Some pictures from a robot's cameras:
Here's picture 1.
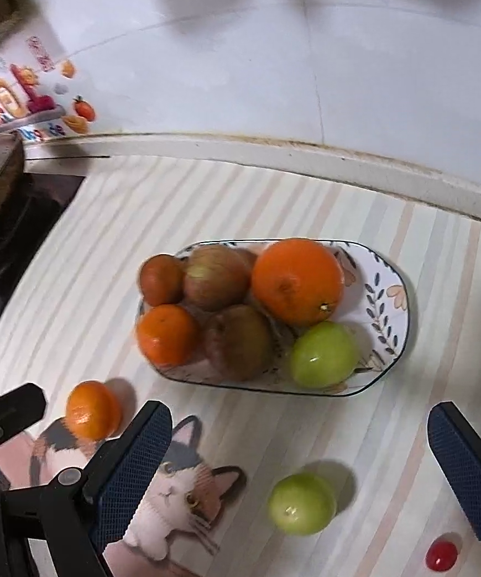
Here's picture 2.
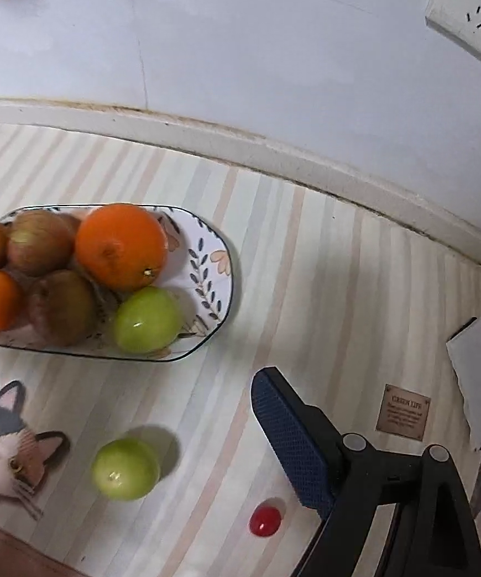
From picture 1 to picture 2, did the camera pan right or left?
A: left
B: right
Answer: B
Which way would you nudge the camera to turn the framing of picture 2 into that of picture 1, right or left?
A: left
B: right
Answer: A
